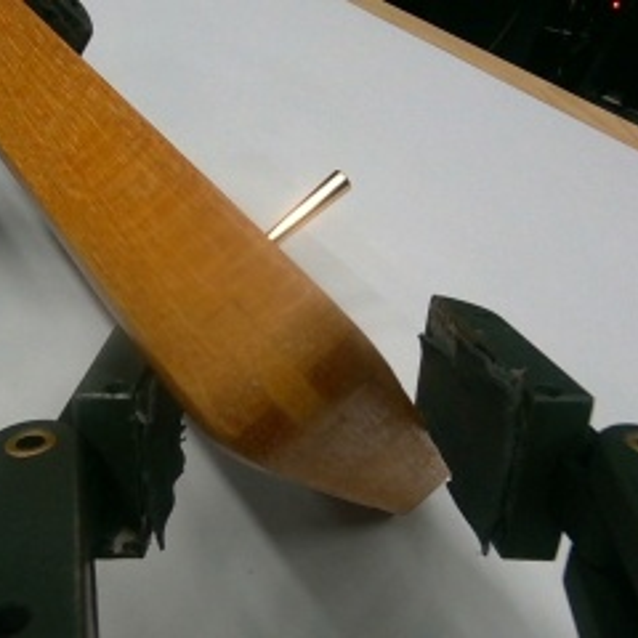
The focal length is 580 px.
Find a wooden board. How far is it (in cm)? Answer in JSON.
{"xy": [269, 365], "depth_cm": 7.4}
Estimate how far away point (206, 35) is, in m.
0.384
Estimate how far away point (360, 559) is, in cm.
15.0
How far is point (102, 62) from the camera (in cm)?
33.7
